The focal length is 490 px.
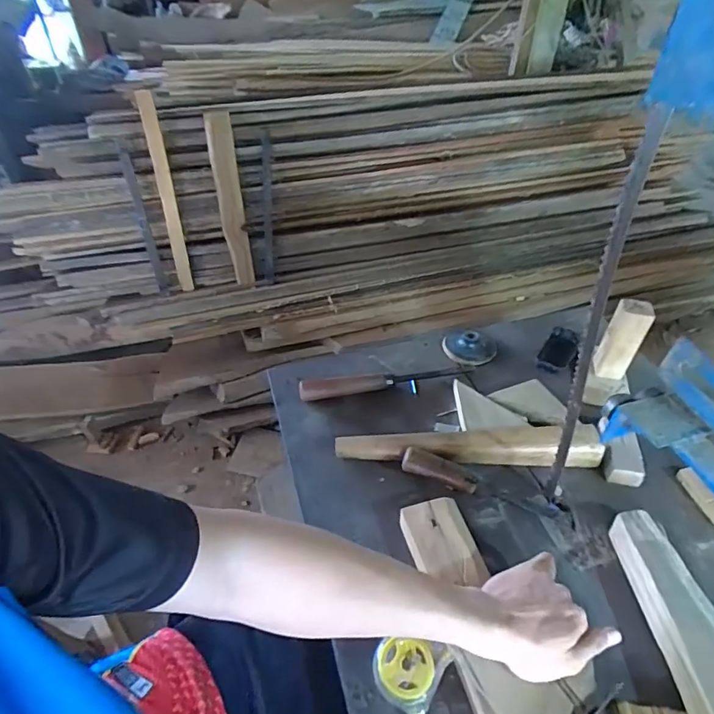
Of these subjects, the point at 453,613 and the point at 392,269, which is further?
the point at 392,269

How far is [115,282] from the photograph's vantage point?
1.59 metres

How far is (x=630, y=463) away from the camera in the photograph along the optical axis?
2.176 ft

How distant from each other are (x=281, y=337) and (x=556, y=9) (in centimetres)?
177.6

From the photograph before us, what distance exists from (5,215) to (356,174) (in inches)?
43.79

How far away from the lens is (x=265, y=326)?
1591 mm

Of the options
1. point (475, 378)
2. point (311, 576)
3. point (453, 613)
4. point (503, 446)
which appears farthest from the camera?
point (475, 378)

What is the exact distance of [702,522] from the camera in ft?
2.08

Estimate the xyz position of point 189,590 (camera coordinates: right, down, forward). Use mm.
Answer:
(-120, 167, 350)

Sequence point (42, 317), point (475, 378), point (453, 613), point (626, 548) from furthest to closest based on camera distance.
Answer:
1. point (42, 317)
2. point (475, 378)
3. point (626, 548)
4. point (453, 613)

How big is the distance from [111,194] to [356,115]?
0.83 m

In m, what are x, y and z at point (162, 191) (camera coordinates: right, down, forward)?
(-0.608, -0.518, 1.526)

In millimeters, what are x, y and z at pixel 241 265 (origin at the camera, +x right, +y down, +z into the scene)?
(-384, -307, 1630)

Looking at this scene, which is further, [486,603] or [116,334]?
[116,334]

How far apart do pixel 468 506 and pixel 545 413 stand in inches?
8.11

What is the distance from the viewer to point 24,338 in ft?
5.59

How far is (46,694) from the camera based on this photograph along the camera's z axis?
0.870 ft

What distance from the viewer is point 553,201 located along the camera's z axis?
1.75 meters

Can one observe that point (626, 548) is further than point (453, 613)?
Yes

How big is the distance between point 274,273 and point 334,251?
217mm

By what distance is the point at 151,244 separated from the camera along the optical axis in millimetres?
1570

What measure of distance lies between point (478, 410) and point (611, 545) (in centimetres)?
24.1

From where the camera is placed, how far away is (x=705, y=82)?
1.002ft
